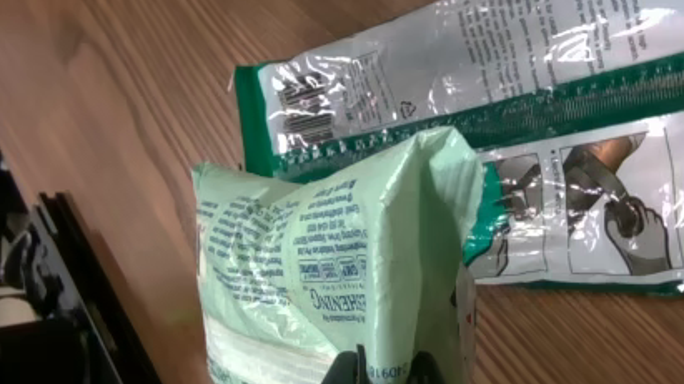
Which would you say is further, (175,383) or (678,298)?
(175,383)

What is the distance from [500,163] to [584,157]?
35 mm

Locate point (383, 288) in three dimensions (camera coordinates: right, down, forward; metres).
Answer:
(0.007, 0.016, 0.088)

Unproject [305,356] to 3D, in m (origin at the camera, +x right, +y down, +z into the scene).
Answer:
(-0.008, 0.036, 0.119)

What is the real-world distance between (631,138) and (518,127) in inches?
1.71

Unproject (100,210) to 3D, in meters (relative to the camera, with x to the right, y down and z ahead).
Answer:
(-0.191, 0.014, 0.446)

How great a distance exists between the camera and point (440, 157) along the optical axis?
0.10 metres

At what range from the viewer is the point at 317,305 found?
11.0 cm

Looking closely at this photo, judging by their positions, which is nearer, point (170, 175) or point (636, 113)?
point (636, 113)

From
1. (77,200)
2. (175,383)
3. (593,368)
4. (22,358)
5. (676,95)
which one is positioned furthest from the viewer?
(77,200)

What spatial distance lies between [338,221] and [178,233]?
298 millimetres

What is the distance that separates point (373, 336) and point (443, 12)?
0.17 meters

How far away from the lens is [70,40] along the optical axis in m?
0.48

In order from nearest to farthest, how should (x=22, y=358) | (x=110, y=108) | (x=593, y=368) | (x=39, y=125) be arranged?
(x=593, y=368) → (x=22, y=358) → (x=110, y=108) → (x=39, y=125)

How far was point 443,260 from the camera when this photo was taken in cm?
9.9

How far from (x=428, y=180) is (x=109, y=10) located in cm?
41.9

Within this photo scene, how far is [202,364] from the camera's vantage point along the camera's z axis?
36.1 cm

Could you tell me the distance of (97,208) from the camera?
0.45 meters

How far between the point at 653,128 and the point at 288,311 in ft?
0.47

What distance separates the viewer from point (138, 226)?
16.15 inches

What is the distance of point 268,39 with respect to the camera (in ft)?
1.05

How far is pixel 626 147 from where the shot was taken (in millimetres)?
185

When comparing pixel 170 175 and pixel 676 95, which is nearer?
pixel 676 95
